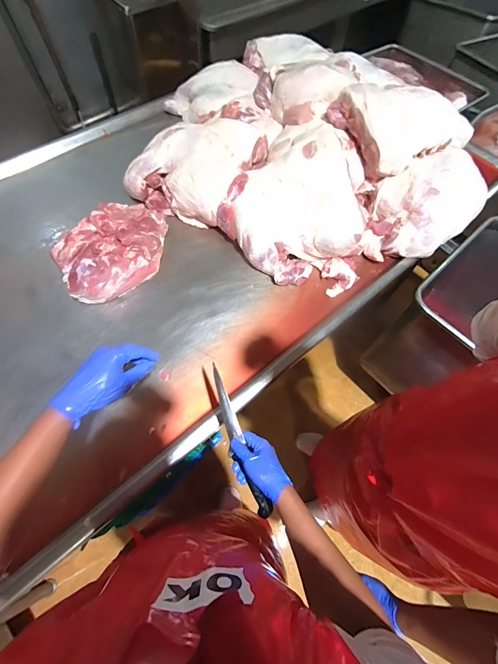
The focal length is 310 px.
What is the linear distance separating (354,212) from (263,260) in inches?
10.57

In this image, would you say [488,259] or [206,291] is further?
[488,259]

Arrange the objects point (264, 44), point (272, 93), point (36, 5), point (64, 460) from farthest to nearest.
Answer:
point (36, 5) > point (264, 44) > point (272, 93) > point (64, 460)

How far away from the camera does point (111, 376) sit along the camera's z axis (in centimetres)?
44.9

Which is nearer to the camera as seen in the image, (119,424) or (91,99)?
(119,424)

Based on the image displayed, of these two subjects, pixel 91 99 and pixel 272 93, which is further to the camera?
pixel 91 99

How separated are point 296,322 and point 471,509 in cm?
53.5

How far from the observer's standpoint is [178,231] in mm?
947

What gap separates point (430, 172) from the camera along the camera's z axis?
0.858m

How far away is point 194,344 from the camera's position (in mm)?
795

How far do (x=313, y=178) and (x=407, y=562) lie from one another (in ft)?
2.920

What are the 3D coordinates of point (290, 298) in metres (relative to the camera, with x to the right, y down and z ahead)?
(0.117, -0.093, 0.862)

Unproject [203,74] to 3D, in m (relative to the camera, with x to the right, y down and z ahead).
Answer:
(-0.173, -0.987, 1.172)

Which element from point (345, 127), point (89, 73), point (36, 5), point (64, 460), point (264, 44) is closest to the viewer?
point (64, 460)

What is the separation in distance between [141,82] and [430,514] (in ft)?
6.519

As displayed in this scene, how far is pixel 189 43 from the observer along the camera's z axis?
2.043m

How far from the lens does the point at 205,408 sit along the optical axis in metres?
0.726

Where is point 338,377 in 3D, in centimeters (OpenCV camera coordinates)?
(47.4, 24.3, 161.7)

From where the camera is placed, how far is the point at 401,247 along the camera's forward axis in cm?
87.6

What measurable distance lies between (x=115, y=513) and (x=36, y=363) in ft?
1.357

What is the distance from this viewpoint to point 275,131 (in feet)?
3.317

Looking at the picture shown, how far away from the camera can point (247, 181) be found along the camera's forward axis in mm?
876

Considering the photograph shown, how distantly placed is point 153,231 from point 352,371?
4.449 ft
